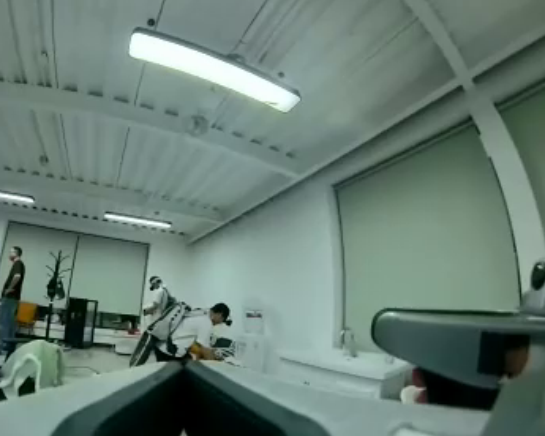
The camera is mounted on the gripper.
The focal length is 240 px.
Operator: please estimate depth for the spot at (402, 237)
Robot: Approximately 2.21m.
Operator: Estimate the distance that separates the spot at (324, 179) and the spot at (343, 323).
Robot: Approximately 1.55m.
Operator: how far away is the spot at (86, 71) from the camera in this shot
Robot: Approximately 1.34m.
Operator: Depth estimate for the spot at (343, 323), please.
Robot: Approximately 2.34m.
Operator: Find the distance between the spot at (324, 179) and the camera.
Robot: Approximately 2.87m.
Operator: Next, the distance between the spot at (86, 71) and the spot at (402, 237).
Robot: Approximately 2.97m.
